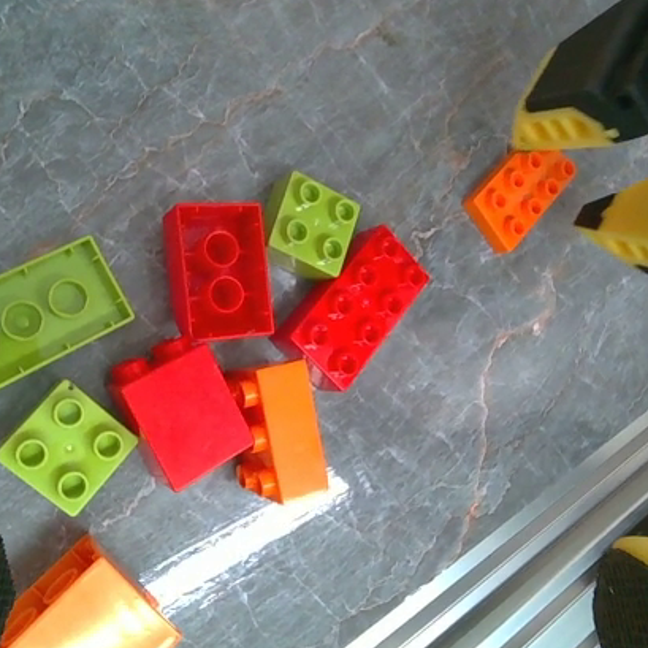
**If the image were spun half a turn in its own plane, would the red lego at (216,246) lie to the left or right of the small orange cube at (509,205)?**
right

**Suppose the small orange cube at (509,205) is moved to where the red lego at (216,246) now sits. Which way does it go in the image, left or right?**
left

